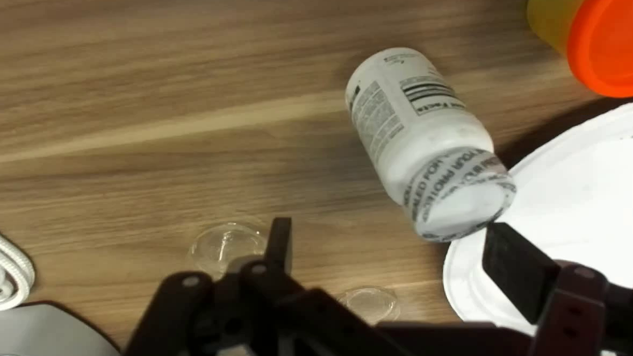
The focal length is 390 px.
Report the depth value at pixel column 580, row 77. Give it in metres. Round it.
~0.15 m
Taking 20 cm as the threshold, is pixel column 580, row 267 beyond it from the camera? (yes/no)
no
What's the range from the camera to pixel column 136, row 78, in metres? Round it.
~0.20 m
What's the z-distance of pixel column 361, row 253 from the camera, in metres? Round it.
~0.28 m
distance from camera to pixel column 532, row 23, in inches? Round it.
~7 in
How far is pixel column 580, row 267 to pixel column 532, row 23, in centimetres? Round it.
~12 cm
